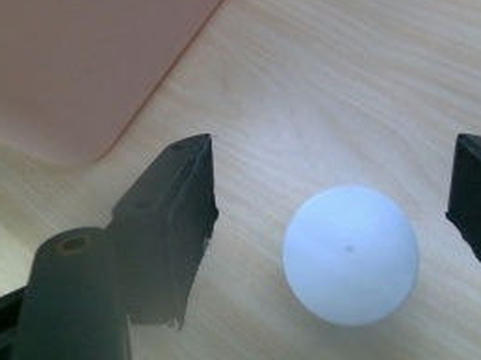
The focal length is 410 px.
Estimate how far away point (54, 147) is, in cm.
16.8
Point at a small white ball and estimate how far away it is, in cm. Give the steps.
Position in the image: (351, 255)
Endpoints: (351, 186), (351, 325)
Size in pixels = 325 - 186 = 139 px
Physical size: about 4.1 cm
Distance from the camera = focal length * physical size / size in pixels = 410 * 4.1 / 139 = 12.1 cm
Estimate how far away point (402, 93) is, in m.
0.197
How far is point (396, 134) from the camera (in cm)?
19.0
